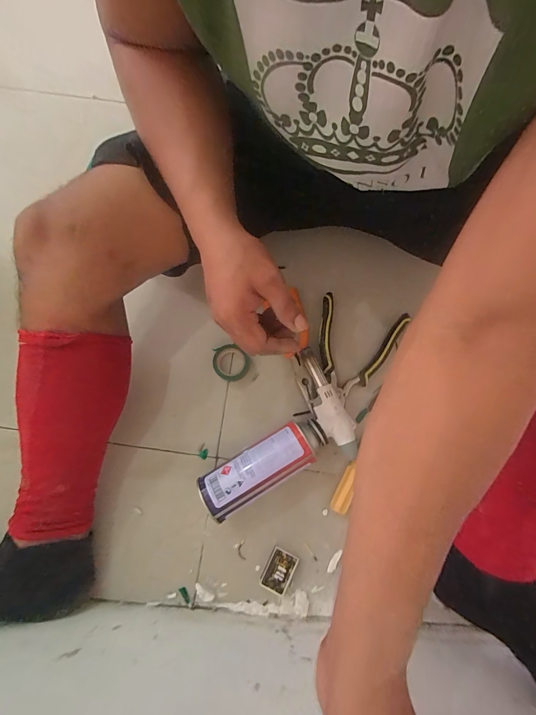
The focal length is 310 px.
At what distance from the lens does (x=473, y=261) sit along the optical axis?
20.6cm

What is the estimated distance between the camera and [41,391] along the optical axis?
13.92 inches

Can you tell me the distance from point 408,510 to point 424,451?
0.129 ft

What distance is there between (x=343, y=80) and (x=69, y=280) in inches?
12.03

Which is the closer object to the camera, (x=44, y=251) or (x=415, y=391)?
(x=415, y=391)

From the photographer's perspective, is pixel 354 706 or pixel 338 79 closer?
pixel 354 706

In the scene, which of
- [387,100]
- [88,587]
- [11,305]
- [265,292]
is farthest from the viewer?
[11,305]

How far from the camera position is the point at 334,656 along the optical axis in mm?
209

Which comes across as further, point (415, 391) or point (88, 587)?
point (88, 587)

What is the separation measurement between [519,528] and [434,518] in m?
0.245

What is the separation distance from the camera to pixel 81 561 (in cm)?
43.6

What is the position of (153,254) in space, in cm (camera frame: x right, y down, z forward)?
(-13.9, -12.5, 38.1)

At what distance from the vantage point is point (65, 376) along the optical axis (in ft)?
1.192

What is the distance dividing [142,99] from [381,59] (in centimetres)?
24.6

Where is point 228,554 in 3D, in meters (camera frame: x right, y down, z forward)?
(-0.057, 0.284, 0.453)

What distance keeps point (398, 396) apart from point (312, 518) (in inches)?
12.21

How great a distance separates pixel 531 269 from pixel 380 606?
0.227 metres

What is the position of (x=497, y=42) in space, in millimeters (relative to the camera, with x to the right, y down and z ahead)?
(120, -165, 165)

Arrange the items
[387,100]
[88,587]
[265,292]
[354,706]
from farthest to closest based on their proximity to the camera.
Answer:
1. [88,587]
2. [265,292]
3. [387,100]
4. [354,706]

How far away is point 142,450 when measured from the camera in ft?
1.544

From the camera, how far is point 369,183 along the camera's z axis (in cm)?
32.8

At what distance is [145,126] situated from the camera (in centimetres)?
33.2

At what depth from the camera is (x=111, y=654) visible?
35.0cm
